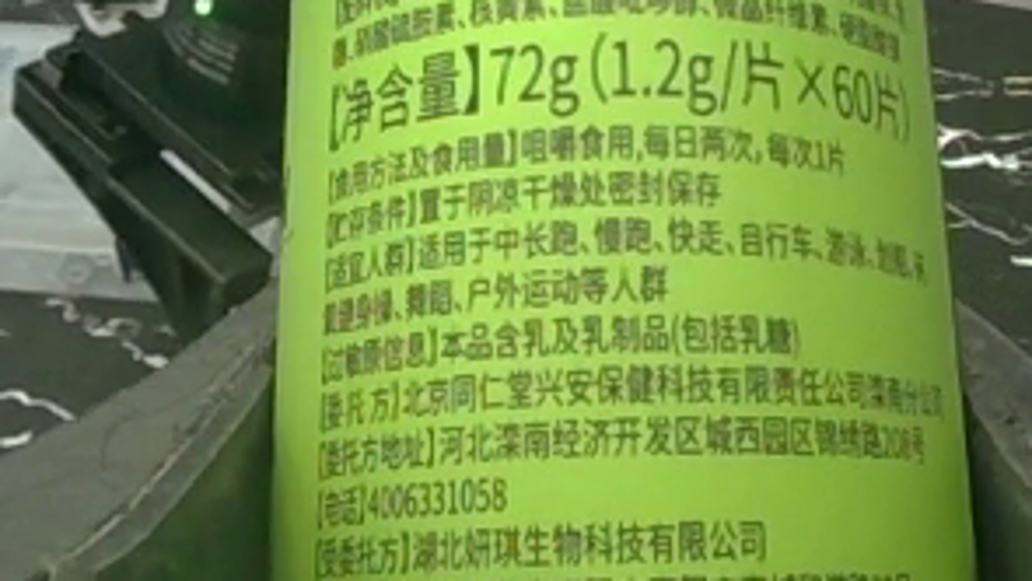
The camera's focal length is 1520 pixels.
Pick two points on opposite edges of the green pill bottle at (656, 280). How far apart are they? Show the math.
Physical span ≈ 4.4 cm
Opposite edges: (281, 280), (946, 280)
Apparent span = 946 - 281 = 665 px
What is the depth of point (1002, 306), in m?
0.615
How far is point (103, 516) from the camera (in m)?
0.079
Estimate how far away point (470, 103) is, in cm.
9.4
